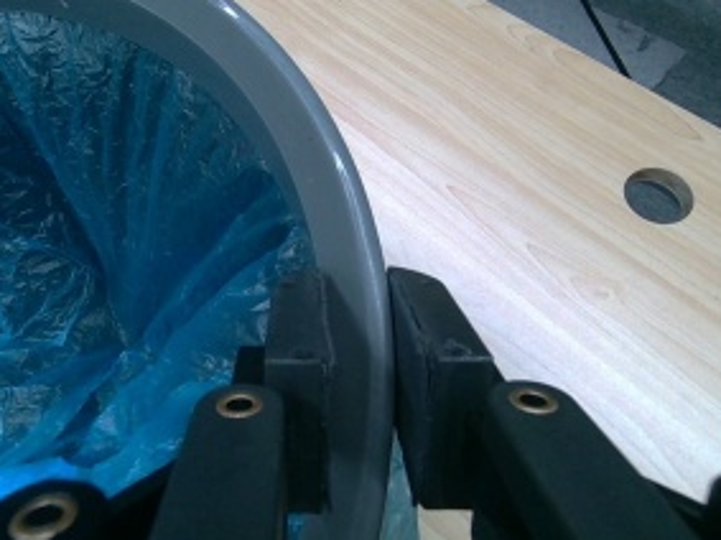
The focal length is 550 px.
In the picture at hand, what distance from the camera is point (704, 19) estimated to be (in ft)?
4.632

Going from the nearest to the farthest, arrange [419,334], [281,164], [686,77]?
[419,334] < [281,164] < [686,77]

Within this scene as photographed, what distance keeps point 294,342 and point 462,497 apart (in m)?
0.034

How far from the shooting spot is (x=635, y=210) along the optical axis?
43.9 centimetres

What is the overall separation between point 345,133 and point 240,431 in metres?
0.423

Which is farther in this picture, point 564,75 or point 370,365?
point 564,75

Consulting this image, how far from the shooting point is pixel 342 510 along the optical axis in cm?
9.2

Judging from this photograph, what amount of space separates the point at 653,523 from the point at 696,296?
411mm

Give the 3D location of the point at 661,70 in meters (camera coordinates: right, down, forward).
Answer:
(0.688, -0.461, 1.348)

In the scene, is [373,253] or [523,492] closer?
[523,492]

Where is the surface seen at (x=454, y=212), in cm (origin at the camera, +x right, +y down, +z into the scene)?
(7.1, -4.4, 43.5)

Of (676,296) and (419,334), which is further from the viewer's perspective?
(676,296)

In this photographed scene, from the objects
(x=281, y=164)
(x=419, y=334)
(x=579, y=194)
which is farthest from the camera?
(x=579, y=194)

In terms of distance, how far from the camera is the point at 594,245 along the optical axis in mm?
425

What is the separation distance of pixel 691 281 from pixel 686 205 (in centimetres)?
6.4

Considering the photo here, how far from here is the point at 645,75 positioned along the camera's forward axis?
52.81 inches

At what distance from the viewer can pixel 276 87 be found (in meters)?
0.121

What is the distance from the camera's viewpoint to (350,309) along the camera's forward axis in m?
0.102

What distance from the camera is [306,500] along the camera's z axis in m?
0.080

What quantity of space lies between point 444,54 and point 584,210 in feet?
0.609

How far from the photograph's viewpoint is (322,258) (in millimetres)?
110

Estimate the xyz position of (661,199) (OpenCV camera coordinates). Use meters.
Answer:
(0.227, -0.053, 0.443)

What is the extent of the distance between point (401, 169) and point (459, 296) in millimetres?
117
